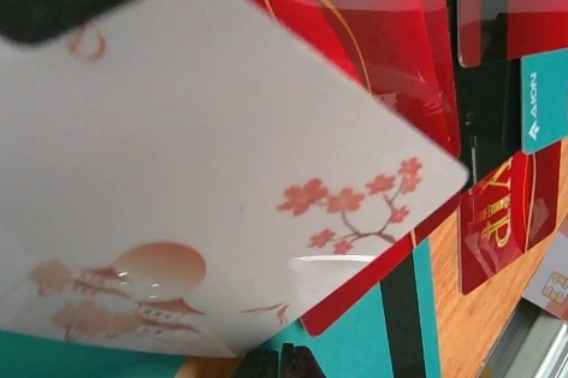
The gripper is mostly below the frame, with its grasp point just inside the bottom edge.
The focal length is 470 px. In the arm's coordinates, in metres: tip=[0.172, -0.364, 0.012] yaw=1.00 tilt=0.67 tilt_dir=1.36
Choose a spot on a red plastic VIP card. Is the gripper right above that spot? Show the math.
Red plastic VIP card: pixel (515, 23)
Where the gripper would land: (278, 372)
Offset right in the image ≈ 0.069 m
Offset up in the image ≈ 0.072 m
Image right, in the arm's axes = (cos(yaw), sin(yaw)) = (cos(1.00), sin(1.00)) = (0.540, 0.841)
Image up, in the arm's axes = (-sin(yaw), cos(yaw)) = (-0.841, 0.540)
Move = offset right × image right + offset up × image up = 0.069 × (0.540, 0.841) + 0.072 × (-0.841, 0.540) = (-0.023, 0.097) m
Target = tip + move = (0.172, -0.364) + (-0.023, 0.097) = (0.149, -0.267) m
Length of the move = √((-0.023)² + 0.097²) = 0.100 m
Lined up (within 0.02 m)? 0.100 ≥ 0.02, so no
